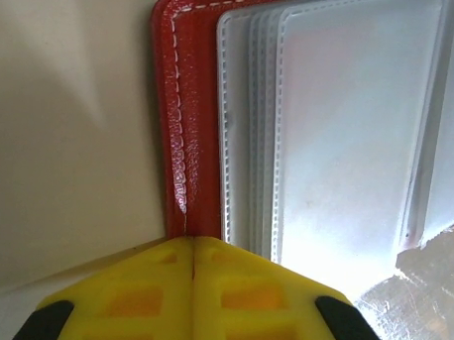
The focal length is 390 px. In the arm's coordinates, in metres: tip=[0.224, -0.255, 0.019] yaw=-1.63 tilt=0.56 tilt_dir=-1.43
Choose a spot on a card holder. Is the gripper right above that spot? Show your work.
Card holder: at (174, 124)
Going straight down, the gripper lands at: (187, 249)
Error right in the picture ≈ -0.005 m
Error up in the picture ≈ 0.037 m
Picture right, in the arm's axes = (cos(yaw), sin(yaw)) = (cos(-1.63), sin(-1.63)) = (-0.059, -0.998)
Picture up, in the arm's axes = (-sin(yaw), cos(yaw)) = (0.998, -0.059)
Move = error right · picture right + error up · picture up = -0.005 · (-0.059, -0.998) + 0.037 · (0.998, -0.059) = (0.037, 0.003) m
Goal = tip + move = (0.224, -0.255) + (0.037, 0.003) = (0.261, -0.252) m
Length of the move = √(0.037² + 0.003²) = 0.037 m
Lined up (within 0.02 m)? 0.037 ≥ 0.02, so no
